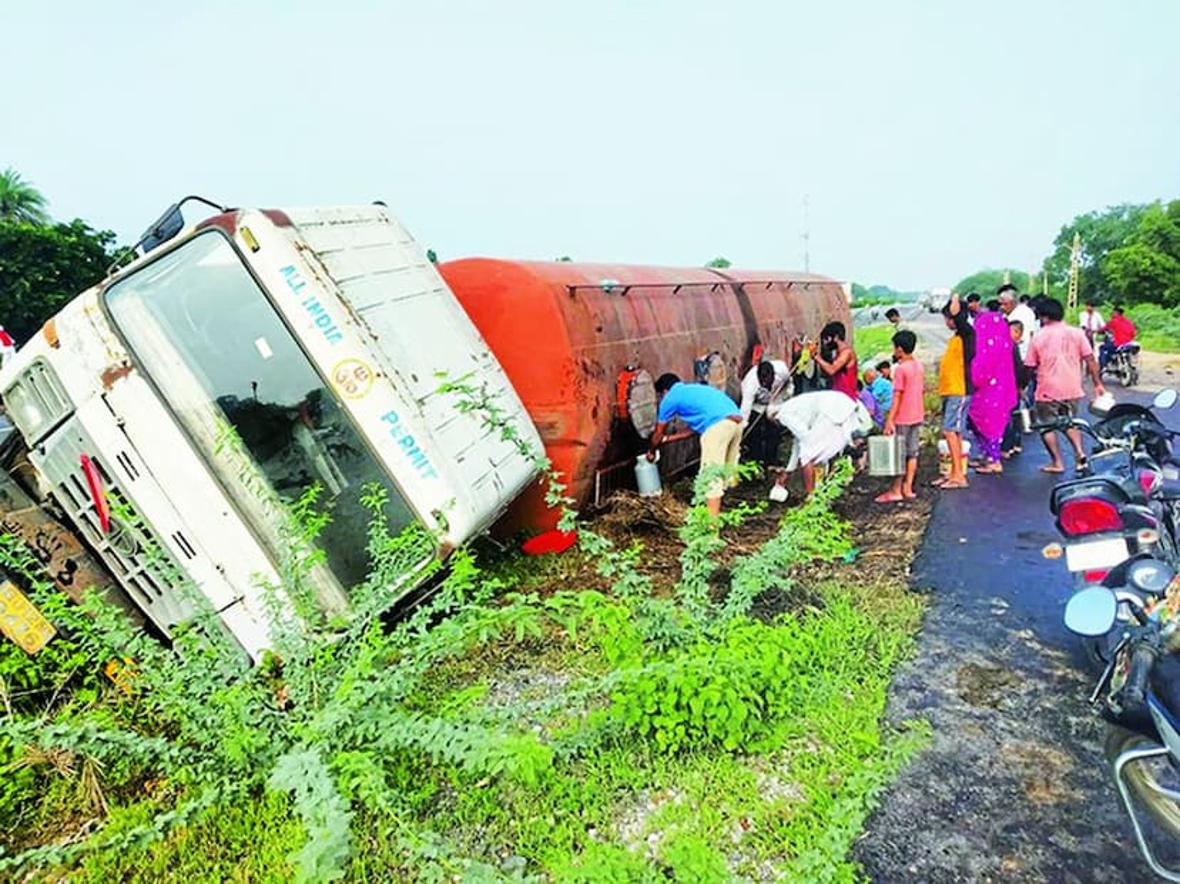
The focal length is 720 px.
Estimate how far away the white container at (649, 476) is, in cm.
603.5
